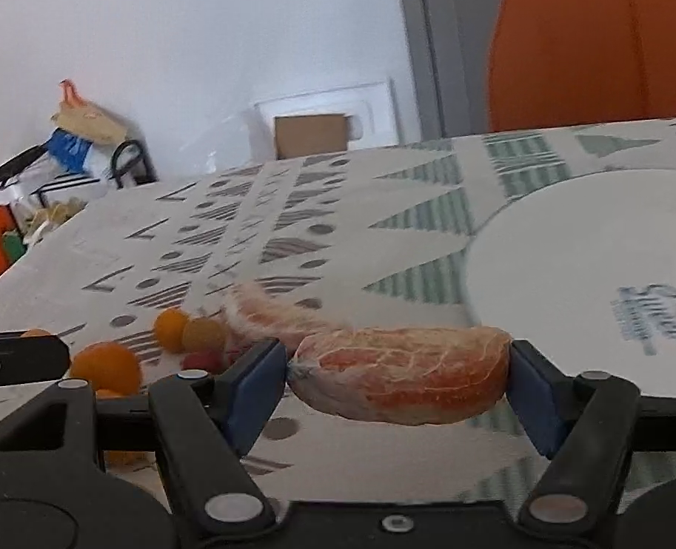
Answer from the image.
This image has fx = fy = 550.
how far away is the point at (470, 1) from the camera in this shot
I need it in cm. Number only.
147
How far is the point at (412, 73) from where the picture was taken? I need it in cm. Number only.
162
How far is the point at (360, 242) to the point at (412, 73)? I need it in cm. Number only.
140
How far away does the point at (172, 70) sit from the point where this was shot? I need it in cm. Number only.
176
How far away from the viewer does the point at (360, 242) sit? I need it in cm. Number only.
38
From where this photo was taken, how far away is the point at (352, 75)? I need it in cm. Number only.
167
What's the straight distance from the point at (352, 75) over to the point at (92, 52)? I need it in cm. Number only.
98
For the log: distance between the point at (172, 70) and the point at (408, 102)? I need it in cm. Number only.
82
